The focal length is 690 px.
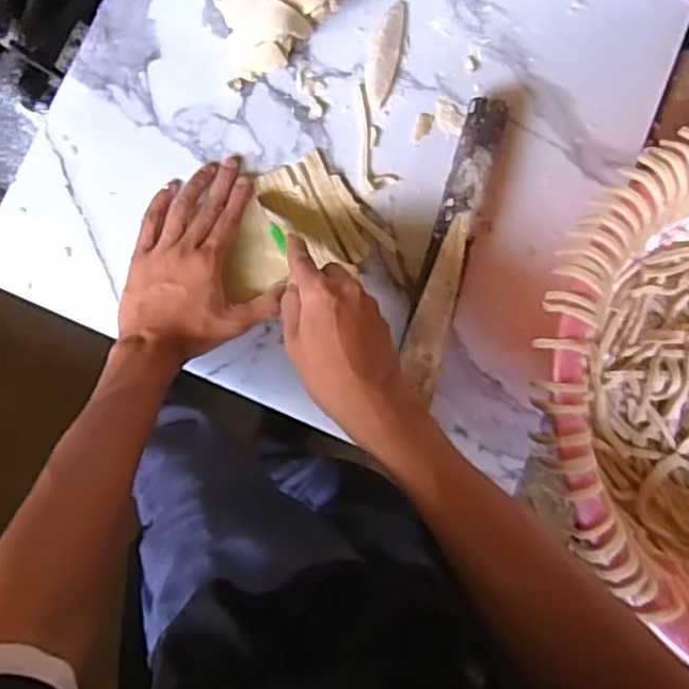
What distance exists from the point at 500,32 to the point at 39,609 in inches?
22.69

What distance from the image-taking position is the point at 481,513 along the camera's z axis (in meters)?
0.422

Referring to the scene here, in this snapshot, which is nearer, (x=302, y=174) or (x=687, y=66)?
(x=302, y=174)

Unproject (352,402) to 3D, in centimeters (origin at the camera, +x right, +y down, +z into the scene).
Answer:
(0.3, 3.5, 45.3)

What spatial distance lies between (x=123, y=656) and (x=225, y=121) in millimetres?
446

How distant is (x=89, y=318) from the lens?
1.849 ft

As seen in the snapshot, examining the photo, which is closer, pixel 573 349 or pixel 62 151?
pixel 573 349

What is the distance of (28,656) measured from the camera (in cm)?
31.5

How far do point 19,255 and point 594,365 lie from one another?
498 mm

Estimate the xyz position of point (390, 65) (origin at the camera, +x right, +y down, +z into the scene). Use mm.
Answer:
(40, -249, 587)

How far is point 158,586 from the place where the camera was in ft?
2.019

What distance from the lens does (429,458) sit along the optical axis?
43.5 cm

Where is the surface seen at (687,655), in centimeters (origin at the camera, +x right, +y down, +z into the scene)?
(22.7, 20.4, 51.8)

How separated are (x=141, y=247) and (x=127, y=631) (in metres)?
0.319

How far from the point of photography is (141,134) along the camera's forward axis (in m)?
0.569

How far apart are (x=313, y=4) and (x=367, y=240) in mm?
206

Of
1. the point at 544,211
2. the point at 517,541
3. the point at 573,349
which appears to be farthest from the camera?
the point at 544,211

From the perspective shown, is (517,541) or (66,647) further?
(517,541)

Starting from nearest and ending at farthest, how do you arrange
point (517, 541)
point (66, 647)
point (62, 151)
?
point (66, 647), point (517, 541), point (62, 151)

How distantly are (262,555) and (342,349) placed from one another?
23.6 cm

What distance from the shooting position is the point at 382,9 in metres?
0.595

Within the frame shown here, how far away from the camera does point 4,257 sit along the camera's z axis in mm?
553

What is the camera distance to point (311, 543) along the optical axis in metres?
0.637
